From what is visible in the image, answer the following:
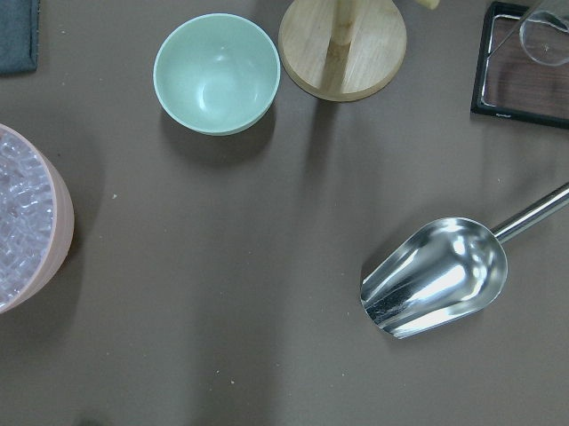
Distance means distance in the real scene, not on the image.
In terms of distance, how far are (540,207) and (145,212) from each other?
0.417 m

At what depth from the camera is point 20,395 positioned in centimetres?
44.5

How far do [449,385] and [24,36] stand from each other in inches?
24.95

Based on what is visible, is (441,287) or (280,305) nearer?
(441,287)

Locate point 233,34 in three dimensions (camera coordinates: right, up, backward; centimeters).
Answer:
(-5.8, 19.7, -45.6)

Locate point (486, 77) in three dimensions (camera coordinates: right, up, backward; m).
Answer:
(0.231, 0.155, -0.472)

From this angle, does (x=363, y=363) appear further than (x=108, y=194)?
No

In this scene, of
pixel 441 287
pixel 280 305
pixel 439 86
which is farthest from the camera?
pixel 439 86

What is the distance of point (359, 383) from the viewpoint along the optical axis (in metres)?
0.433

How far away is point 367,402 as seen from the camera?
43.0cm

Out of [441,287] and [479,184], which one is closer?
[441,287]

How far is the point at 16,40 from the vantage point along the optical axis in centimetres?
49.8

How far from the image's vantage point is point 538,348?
431mm

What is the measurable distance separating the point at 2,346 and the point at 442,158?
536mm

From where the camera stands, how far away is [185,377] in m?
0.441

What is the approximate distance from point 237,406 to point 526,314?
0.322 meters

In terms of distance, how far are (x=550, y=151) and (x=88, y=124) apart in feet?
1.759

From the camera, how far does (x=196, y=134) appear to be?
483 millimetres

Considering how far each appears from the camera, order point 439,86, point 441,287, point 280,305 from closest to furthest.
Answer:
point 441,287 < point 280,305 < point 439,86

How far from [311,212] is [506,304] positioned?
23.1 cm

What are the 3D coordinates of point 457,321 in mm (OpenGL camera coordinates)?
(183, -118, -438)

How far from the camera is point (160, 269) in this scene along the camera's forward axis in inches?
18.11

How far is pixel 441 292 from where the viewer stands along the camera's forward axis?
0.417 metres
